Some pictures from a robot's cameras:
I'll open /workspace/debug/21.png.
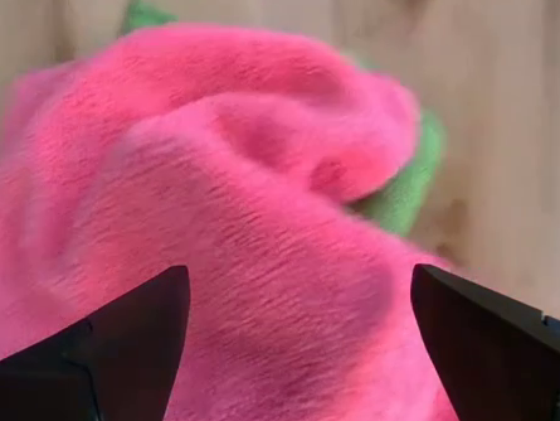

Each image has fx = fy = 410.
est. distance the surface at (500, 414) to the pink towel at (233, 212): 3.2 inches
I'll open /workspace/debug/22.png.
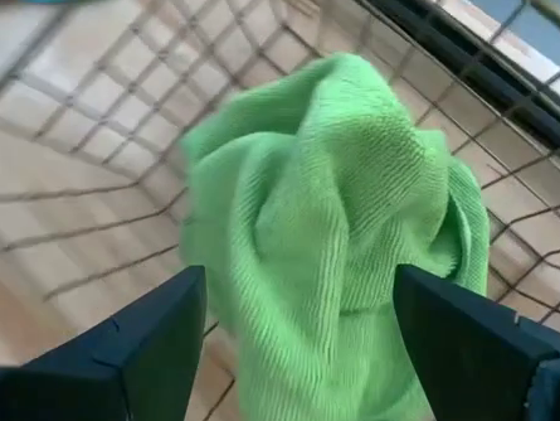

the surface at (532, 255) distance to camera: 10.3 inches
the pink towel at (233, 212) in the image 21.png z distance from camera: 4.8 inches
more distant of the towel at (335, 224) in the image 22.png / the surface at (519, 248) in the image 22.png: the surface at (519, 248) in the image 22.png
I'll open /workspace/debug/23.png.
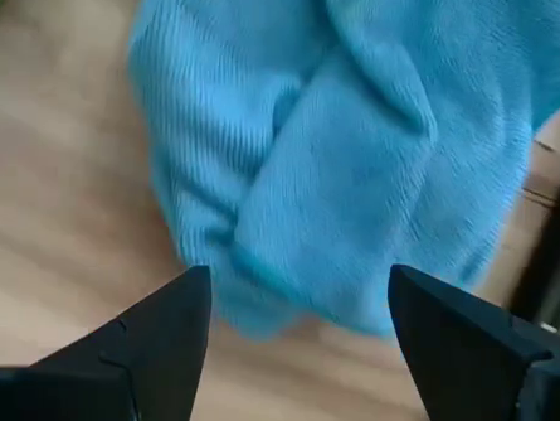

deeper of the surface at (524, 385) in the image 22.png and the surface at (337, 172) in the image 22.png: the surface at (337, 172) in the image 22.png
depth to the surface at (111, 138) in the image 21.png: 5.8 inches
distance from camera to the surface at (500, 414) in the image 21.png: 2.9 inches
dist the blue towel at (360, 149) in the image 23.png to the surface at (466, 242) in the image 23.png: 2.2 inches
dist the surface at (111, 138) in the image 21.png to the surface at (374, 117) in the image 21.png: 3.7 inches
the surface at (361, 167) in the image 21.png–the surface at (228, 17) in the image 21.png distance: 3.9 inches
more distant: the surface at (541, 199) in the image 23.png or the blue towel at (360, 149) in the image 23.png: the surface at (541, 199) in the image 23.png
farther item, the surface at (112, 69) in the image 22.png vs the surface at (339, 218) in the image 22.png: the surface at (112, 69) in the image 22.png
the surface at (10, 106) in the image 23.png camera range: 6.1 inches
